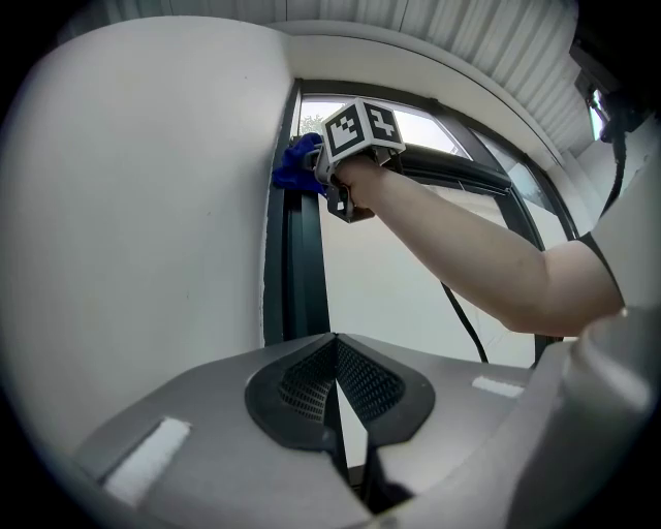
### Find the distance between the bunched blue cloth seen at 296,167 and the camera. Answer in a sentence.
In this image, the depth of the bunched blue cloth seen at 296,167 is roughly 10.1 inches.

### Does the point at 363,185 appear deeper in the image than the point at 228,215? Write 1 for yes and 0 for no.
1

### how far is the bunched blue cloth seen at 296,167 from the point at 257,294 in real life
Answer in a sentence.
The point at 257,294 and the bunched blue cloth seen at 296,167 are 9.0 inches apart.

